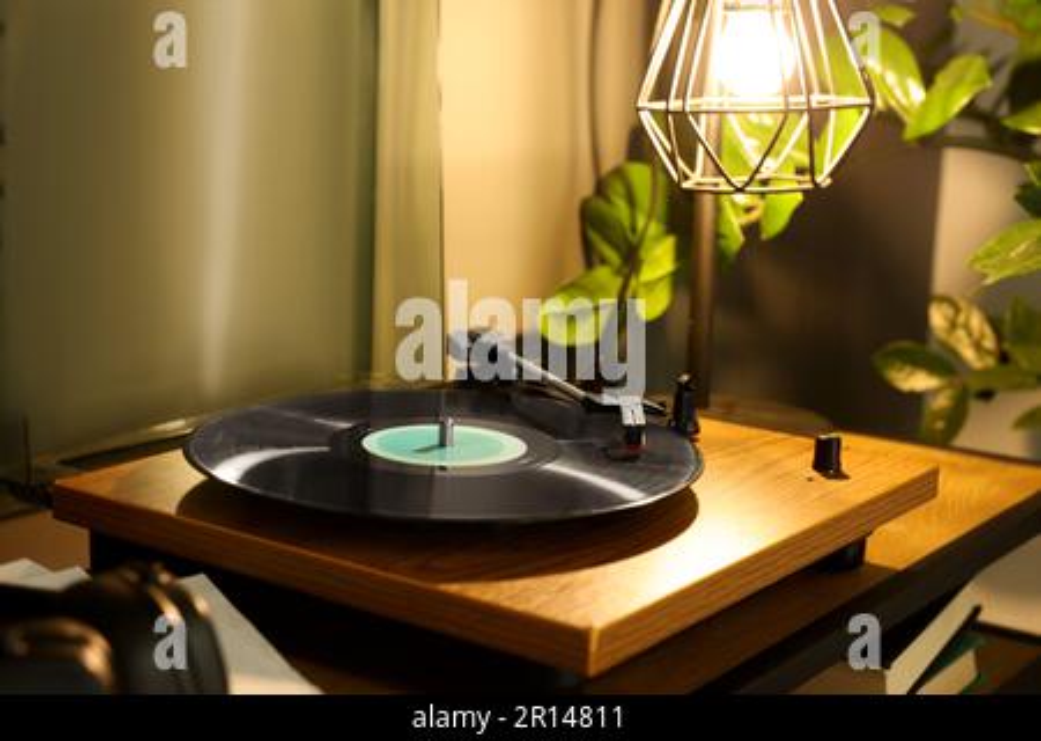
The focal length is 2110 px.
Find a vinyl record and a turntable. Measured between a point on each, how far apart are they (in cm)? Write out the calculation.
Vinyl record: pixel (431, 473), depth ≈ 121.2 cm
Turntable: pixel (505, 508), depth ≈ 115.9 cm
Gap across the image ≈ 4.6 cm
Depth gap = 121.2 − 115.9 = 5.3 cm
Straight-line distance = √(gap across the image² + depth gap²) = √(4.6² + 5.3²) = 7.0 cm
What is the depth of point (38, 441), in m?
1.437
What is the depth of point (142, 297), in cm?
149.7
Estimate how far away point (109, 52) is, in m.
1.439
